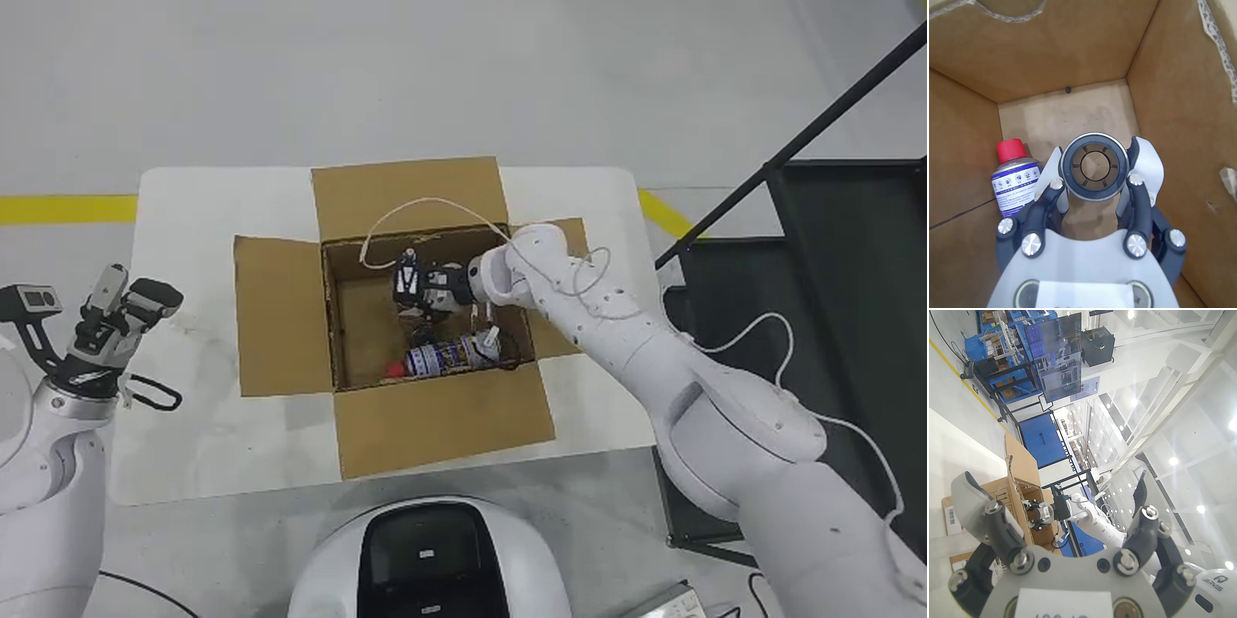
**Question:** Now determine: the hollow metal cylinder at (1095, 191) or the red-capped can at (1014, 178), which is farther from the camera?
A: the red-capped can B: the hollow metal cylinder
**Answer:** A

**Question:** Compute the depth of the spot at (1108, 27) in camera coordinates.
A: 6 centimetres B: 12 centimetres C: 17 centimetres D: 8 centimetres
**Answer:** B

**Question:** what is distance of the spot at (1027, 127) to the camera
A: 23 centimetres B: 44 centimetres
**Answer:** A

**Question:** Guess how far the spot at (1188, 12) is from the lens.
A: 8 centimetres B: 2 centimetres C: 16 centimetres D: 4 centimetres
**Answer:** A

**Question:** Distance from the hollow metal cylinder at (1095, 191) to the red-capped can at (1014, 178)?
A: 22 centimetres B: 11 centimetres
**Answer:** B

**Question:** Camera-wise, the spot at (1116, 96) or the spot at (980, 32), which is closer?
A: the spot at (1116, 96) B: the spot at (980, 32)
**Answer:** B

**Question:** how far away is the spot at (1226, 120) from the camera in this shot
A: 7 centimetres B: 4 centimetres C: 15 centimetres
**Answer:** A

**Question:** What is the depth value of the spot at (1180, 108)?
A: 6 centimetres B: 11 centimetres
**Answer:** B

